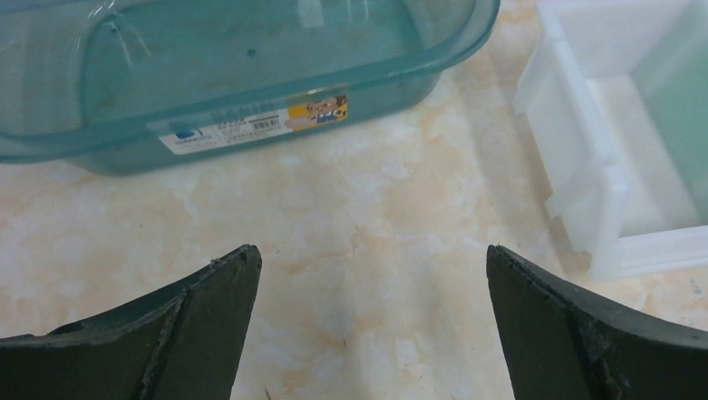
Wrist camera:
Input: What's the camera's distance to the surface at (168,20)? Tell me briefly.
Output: Roughly 37.2 cm from the viewpoint.
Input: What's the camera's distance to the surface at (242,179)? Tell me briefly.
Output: Roughly 30.3 cm from the viewpoint.
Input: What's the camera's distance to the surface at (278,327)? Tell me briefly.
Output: Roughly 25.8 cm from the viewpoint.
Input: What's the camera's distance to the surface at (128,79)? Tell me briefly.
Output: Roughly 34.7 cm from the viewpoint.
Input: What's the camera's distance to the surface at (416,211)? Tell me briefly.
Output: Roughly 28.5 cm from the viewpoint.
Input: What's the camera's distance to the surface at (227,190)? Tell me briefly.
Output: Roughly 30.0 cm from the viewpoint.
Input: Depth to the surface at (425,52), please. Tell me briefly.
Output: Close to 23.8 cm.
